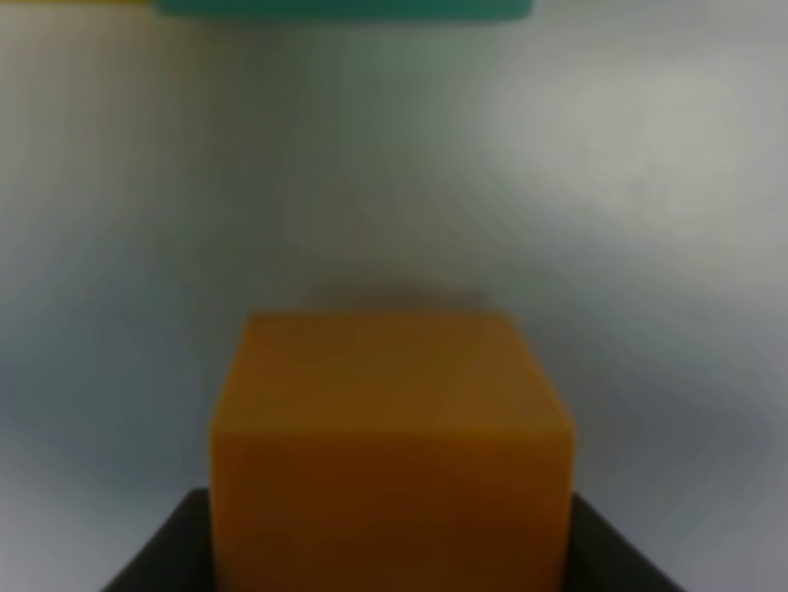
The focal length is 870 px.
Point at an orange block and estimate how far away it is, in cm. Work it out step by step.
Location: (392, 450)
Endpoints: (211, 482), (570, 482)
Size in pixels = 570 - 211 = 359 px
Real size ≈ 4.0 cm
Distance from the camera = focal length * real size / size in pixels = 870 * 4.0 / 359 = 9.7 cm
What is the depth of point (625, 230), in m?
0.143
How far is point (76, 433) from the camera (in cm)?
16.1
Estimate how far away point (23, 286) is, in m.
0.154
